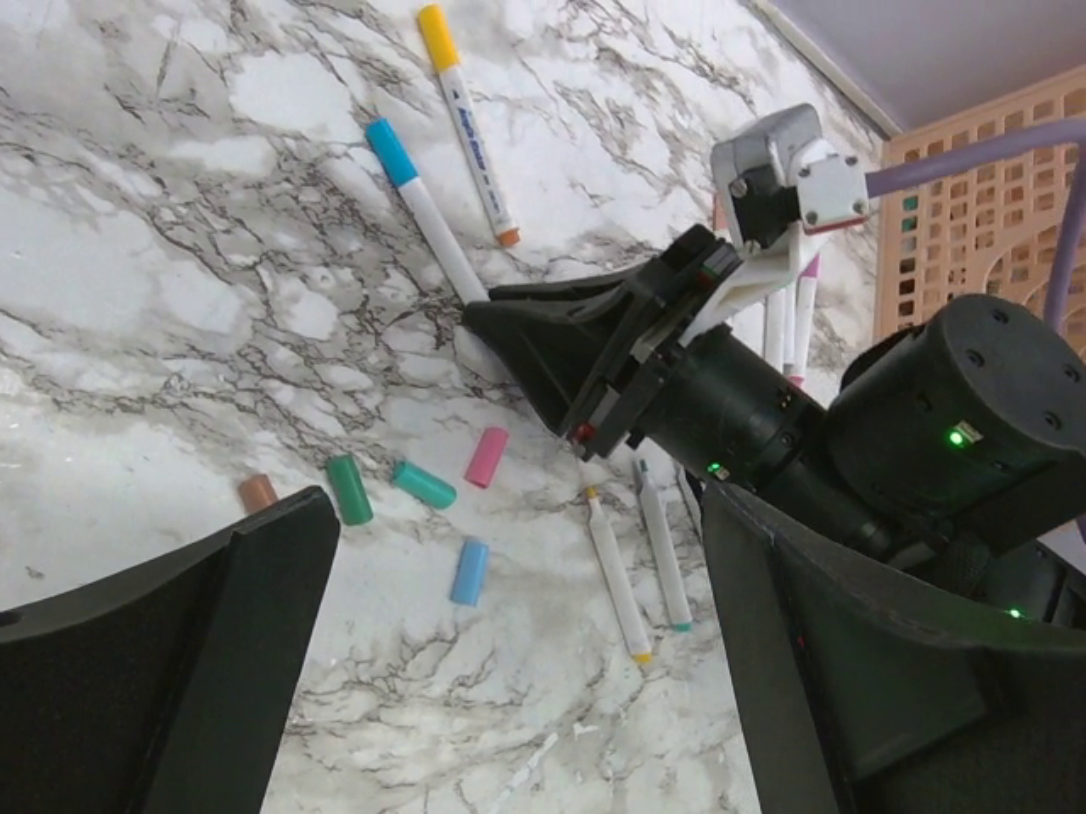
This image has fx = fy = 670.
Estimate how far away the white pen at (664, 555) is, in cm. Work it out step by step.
Physical span: about 11.2 cm
Endpoints: (640, 459), (684, 632)
Apparent span = sqrt((684 - 640)^2 + (632 - 459)^2) = 179 px
Depth = focal length * physical span / apparent span = 670 * 11.2 / 179 = 41.9 cm
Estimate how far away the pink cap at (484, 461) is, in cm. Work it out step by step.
Physical span: about 3.1 cm
Endpoints: (475, 483), (499, 427)
Apparent span = sqrt((499 - 475)^2 + (483 - 427)^2) = 61 px
Depth = focal length * physical span / apparent span = 670 * 3.1 / 61 = 34.0 cm
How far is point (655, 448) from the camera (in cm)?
42.1
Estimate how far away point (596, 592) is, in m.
0.384
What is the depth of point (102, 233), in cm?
24.7
